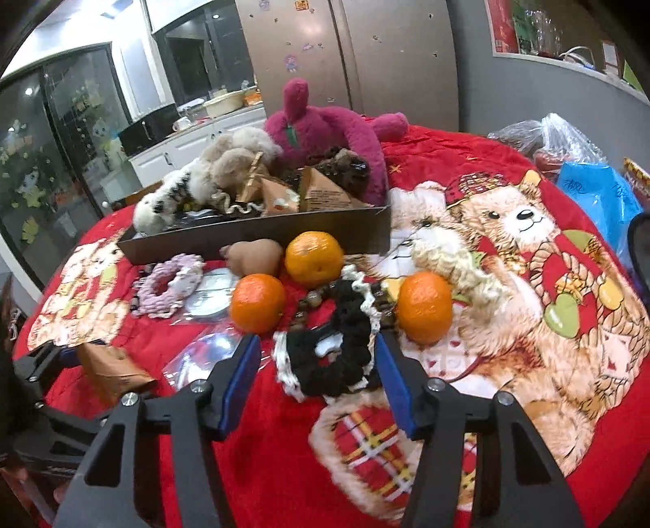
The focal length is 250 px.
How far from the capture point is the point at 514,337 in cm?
11.4

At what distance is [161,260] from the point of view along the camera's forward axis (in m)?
0.239

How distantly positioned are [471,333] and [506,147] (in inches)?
13.29

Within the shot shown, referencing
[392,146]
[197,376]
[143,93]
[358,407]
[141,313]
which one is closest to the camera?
[358,407]

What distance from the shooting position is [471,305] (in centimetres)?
13.9

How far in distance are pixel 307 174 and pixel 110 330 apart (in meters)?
0.242

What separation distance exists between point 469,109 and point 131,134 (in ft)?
7.320

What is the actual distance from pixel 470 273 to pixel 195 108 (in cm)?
213.3

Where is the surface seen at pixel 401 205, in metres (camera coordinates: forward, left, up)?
(0.225, -0.080, 0.064)

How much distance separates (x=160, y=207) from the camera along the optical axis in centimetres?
20.3

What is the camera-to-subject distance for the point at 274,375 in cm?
13.3

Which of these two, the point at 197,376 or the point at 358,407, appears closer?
the point at 358,407

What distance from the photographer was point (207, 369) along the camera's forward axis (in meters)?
0.138

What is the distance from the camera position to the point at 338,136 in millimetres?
236

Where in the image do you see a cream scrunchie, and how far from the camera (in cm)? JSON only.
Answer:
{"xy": [451, 260], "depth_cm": 12.0}

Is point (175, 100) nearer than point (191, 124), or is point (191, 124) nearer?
point (191, 124)

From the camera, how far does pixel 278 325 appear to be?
6.23 inches

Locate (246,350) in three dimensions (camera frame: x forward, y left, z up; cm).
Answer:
(9.7, 3.0, -3.3)
